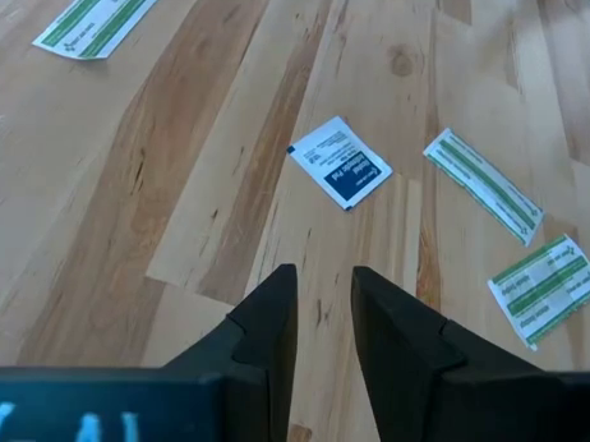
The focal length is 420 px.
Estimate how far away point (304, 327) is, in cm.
19.1
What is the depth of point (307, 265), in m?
0.207
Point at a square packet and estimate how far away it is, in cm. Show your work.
Position in the image: (341, 162)
Edges: (311, 131), (370, 192)
Size in pixels = √((370 − 311)² + (192 − 131)²) = 85 px
Actual size ≈ 5.1 cm
Distance from the camera = focal length × actual size ÷ size in pixels = 420 × 5.1 ÷ 85 = 25.2 cm
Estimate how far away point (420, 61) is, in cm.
32.6
